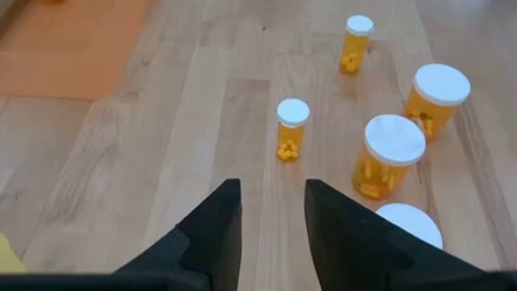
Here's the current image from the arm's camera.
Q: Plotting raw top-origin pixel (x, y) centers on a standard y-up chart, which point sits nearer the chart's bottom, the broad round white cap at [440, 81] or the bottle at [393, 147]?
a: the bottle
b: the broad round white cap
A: b
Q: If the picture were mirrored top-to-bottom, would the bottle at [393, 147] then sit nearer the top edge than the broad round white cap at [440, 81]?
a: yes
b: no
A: a
